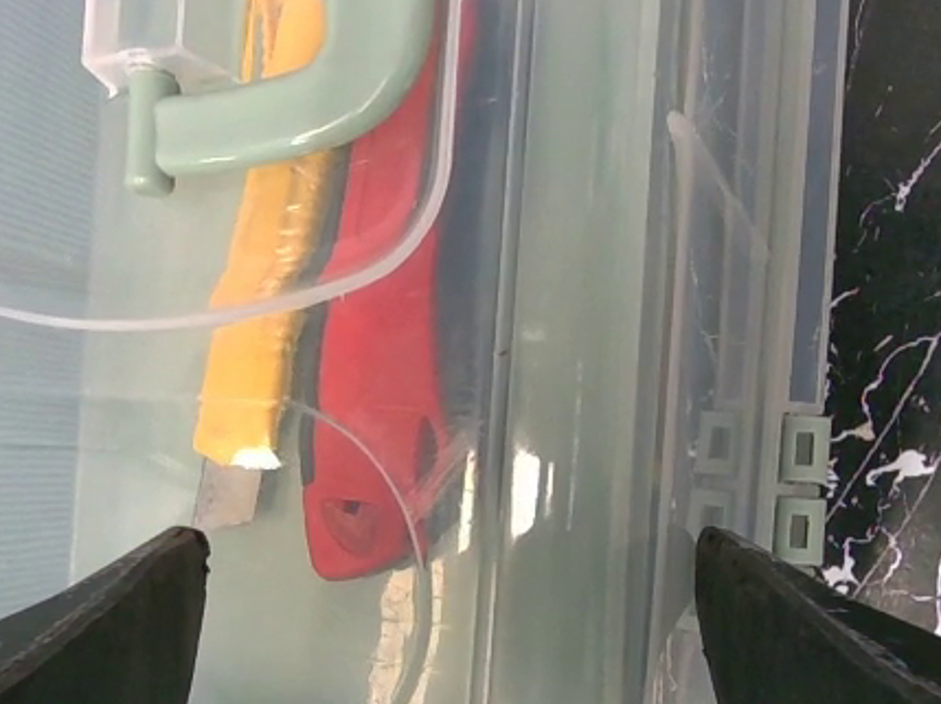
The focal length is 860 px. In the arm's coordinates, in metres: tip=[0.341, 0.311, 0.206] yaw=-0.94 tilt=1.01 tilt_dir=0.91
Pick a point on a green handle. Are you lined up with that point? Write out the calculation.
Green handle: pixel (321, 106)
Where the gripper would land if lowered straight down: (666, 534)
Error right in the image: about -0.015 m
Error up in the image: about 0.075 m
Image right, in the arm's axes = (cos(yaw), sin(yaw)) = (cos(-0.94), sin(-0.94)) = (0.590, -0.808)
Image up, in the arm's axes = (-sin(yaw), cos(yaw)) = (0.808, 0.590)
Move = error right * image right + error up * image up = -0.015 * (0.590, -0.808) + 0.075 * (0.808, 0.590) = (0.052, 0.056) m
Goal = tip + move = (0.341, 0.311) + (0.052, 0.056) = (0.393, 0.367) m
Length of the move = sqrt(0.052^2 + 0.056^2) = 0.076 m
Lined up (within 0.02 m)? 0.076 >= 0.02, so no
